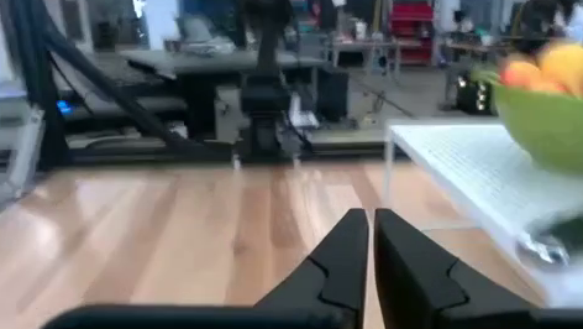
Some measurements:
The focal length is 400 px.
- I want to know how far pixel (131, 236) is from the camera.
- 51.3 centimetres, roughly.
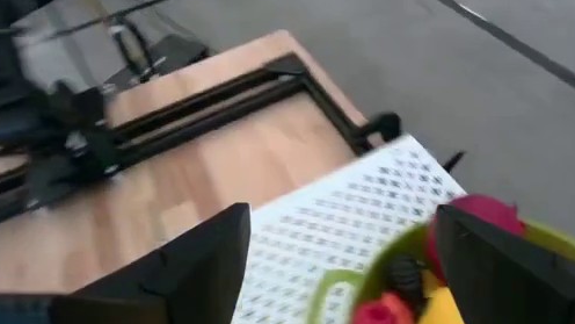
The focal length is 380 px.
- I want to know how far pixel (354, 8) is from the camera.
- 210.4 centimetres, roughly.
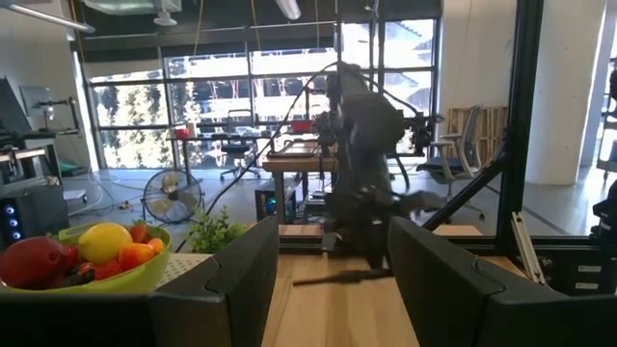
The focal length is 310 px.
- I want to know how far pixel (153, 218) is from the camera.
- 317.3 centimetres, roughly.
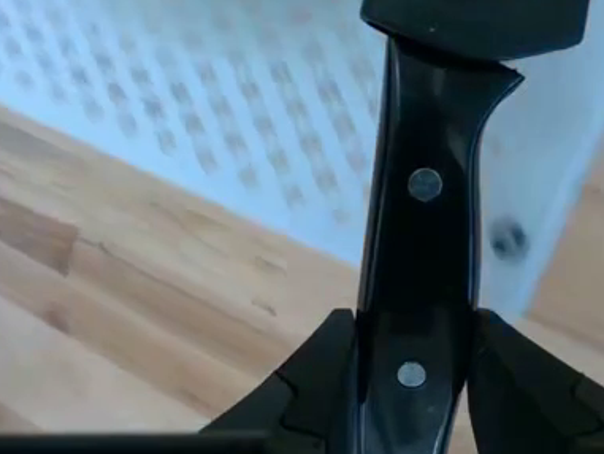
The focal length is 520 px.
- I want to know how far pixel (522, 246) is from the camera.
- 13.1 centimetres, roughly.
